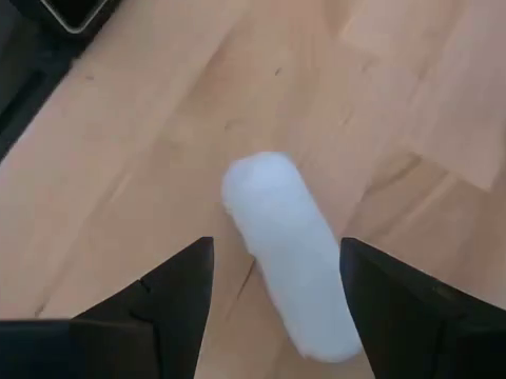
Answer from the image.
what length is the white roll
A rough figure will do.
Judging from the image, the white roll is about 0.09m long.
Does the white roll have a width larger than 0.08m? (yes/no)
no
